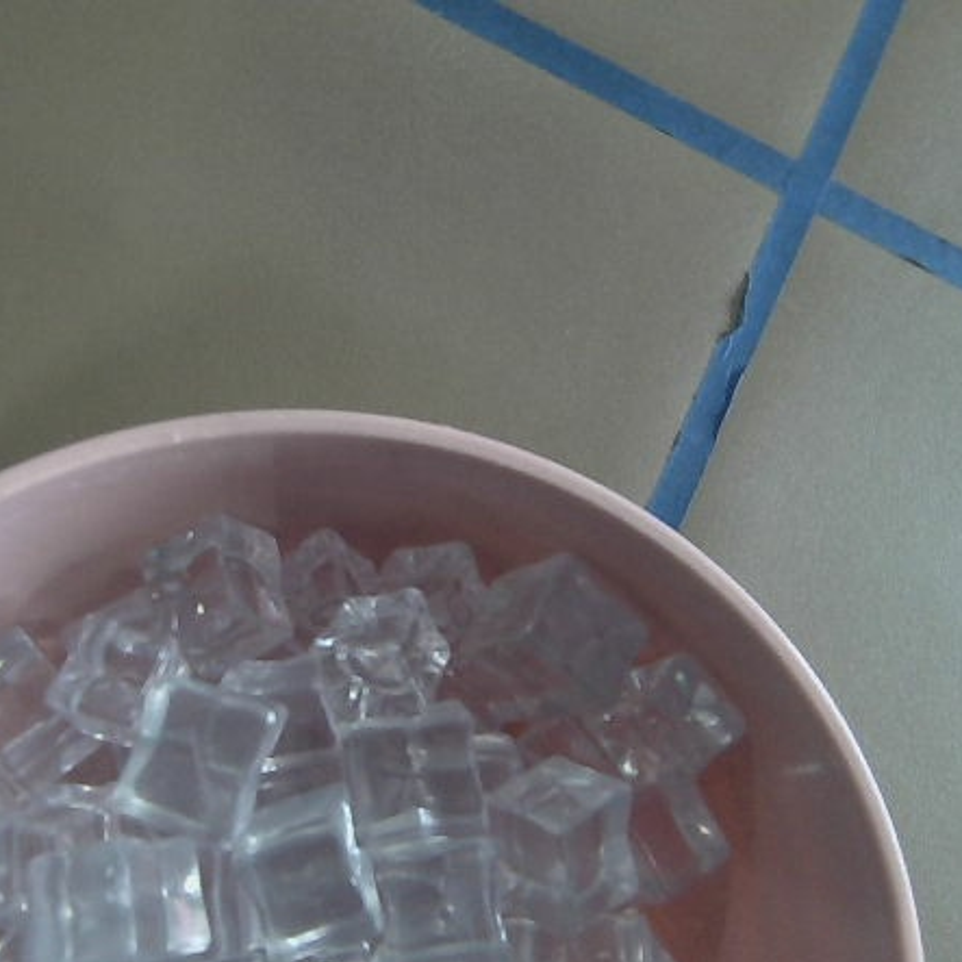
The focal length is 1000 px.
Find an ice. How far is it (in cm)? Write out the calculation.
Pixel: (203, 743)
Opposite edges: (175, 829), (222, 692)
Size in the image = sqrt((222 - 175)^2 + (829 - 692)^2) = 145 px
Real size: about 2.6 cm
Depth = focal length * real size / size in the image = 1000 * 2.6 / 145 = 17.9 cm
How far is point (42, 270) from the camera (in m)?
0.242
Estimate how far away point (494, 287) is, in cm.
25.6
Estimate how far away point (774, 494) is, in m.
0.266
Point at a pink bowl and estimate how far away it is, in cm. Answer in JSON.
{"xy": [798, 945], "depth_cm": 18.5}
